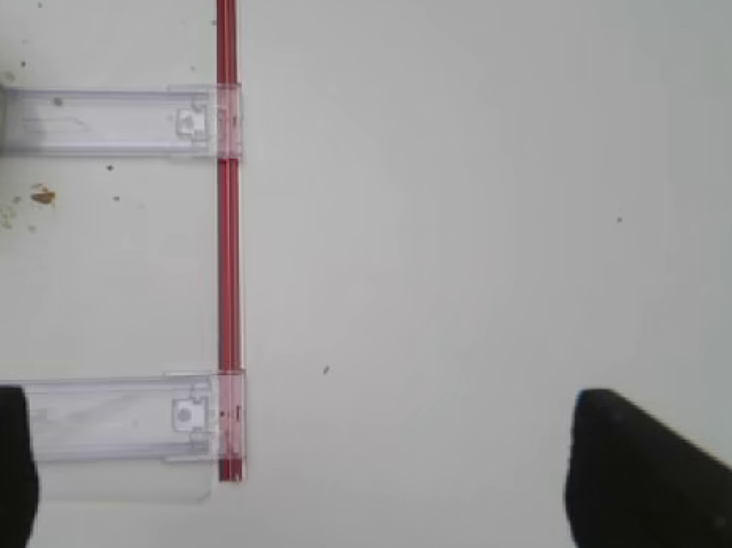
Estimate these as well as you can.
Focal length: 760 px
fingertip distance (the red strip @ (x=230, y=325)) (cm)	23.8
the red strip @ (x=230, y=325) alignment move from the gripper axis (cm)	left 3.2 and down 9.5
